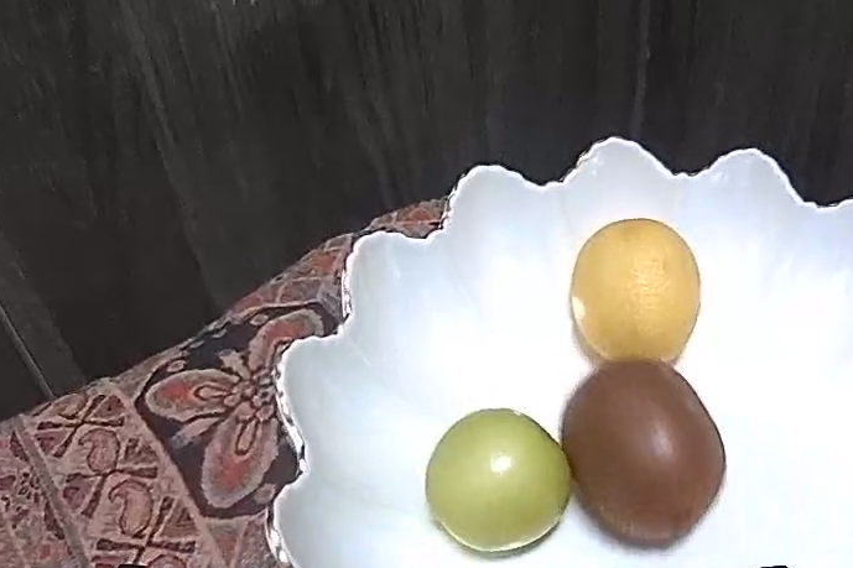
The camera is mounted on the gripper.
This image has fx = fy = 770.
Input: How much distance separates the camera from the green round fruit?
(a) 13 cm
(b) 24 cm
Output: (b)
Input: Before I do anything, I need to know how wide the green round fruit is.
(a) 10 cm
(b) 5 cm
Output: (b)
